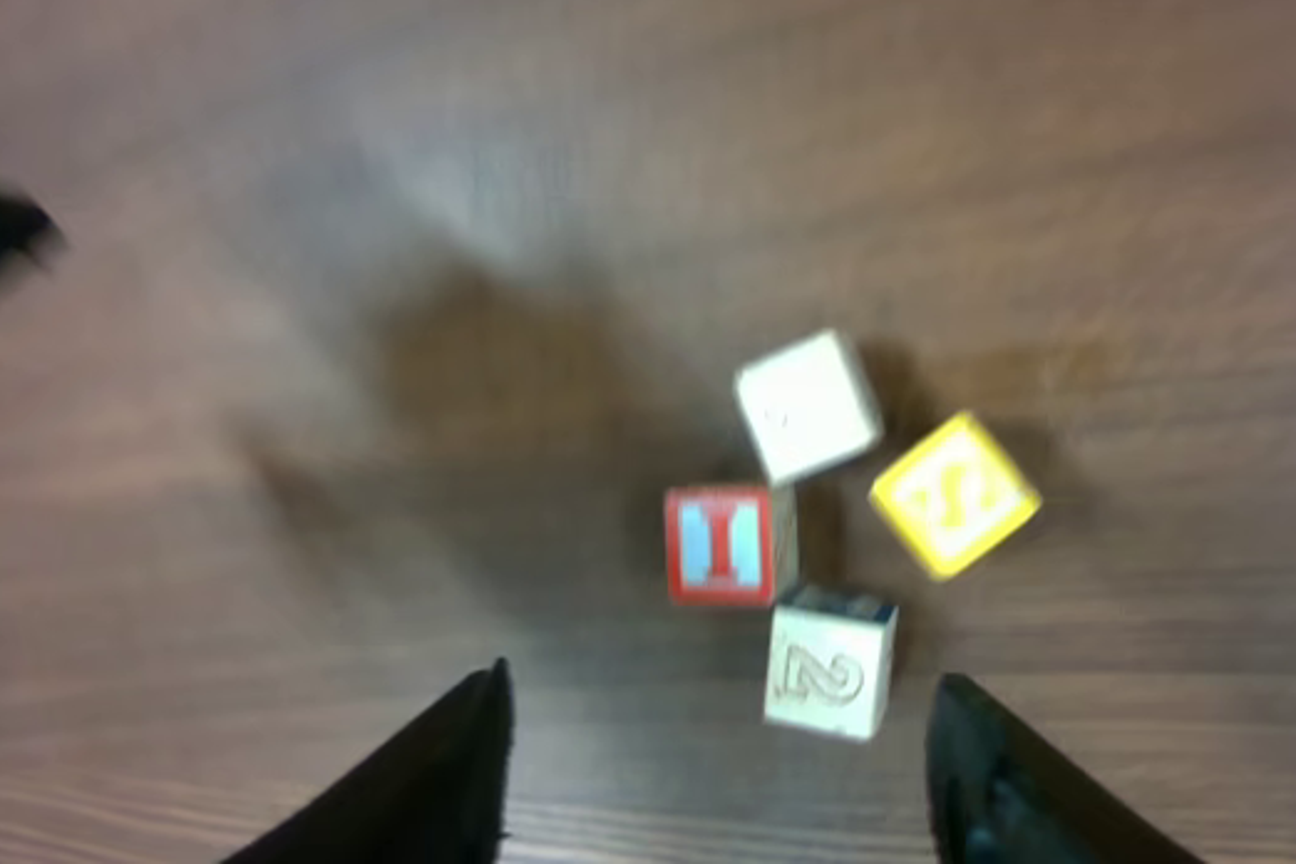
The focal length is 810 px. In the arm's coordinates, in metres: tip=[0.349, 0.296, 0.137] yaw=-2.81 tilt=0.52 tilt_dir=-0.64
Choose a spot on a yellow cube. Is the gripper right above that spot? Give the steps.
Yellow cube: pixel (957, 500)
Where the gripper would land: (877, 534)
Gap right in the picture ≈ 0.023 m
Gap up in the picture ≈ 0.014 m
Picture right, in the arm's axes = (cos(yaw), sin(yaw)) = (cos(-2.81), sin(-2.81)) = (-0.946, -0.326)
Picture up, in the arm's axes = (-sin(yaw), cos(yaw)) = (0.326, -0.946)
Move = gap right · picture right + gap up · picture up = 0.023 · (-0.946, -0.326) + 0.014 · (0.326, -0.946) = (-0.017, -0.021) m
Goal = tip + move = (0.349, 0.296) + (-0.017, -0.021) = (0.332, 0.275) m
Length of the move = √((-0.017)² + (-0.021)²) = 0.027 m
Lined up (within 0.02 m)? 0.027 ≥ 0.02, so no
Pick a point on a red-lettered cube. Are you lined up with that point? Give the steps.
Red-lettered cube: pixel (731, 520)
Where the gripper would land: (877, 534)
Gap right in the picture ≈ -0.035 m
Gap up in the picture ≈ 0.007 m
Picture right, in the arm's axes = (cos(yaw), sin(yaw)) = (cos(-2.81), sin(-2.81)) = (-0.946, -0.326)
Picture up, in the arm's axes = (-sin(yaw), cos(yaw)) = (0.326, -0.946)
Move = gap right · picture right + gap up · picture up = -0.035 · (-0.946, -0.326) + 0.007 · (0.326, -0.946) = (0.035, 0.005) m
Goal = tip + move = (0.349, 0.296) + (0.035, 0.005) = (0.384, 0.301) m
Length of the move = √(0.035² + 0.005²) = 0.035 m
Lined up (within 0.02 m)? 0.035 ≥ 0.02, so no
